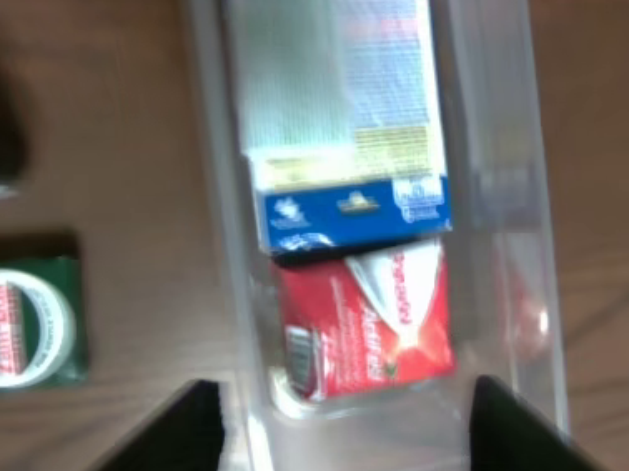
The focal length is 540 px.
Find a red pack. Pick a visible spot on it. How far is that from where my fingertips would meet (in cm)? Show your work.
Where the fingertips would meet: pixel (326, 405), depth ~ 9.5 cm
Red pack: pixel (366, 312), depth ~ 26.9 cm
Forward = object depth - fingertip depth = 26.9 - 9.5 = 17.4 cm
Right of the fingertips ~ 1.8 cm
Down from the fingertips ~ 1.5 cm
Straight-line distance = sqrt(forward**2 + right**2 + down**2) = sqrt(17.4**2 + 1.8**2 + 1.5**2) = 17.6 cm
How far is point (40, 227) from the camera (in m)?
0.277
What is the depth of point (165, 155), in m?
0.287
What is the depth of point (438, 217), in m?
0.284
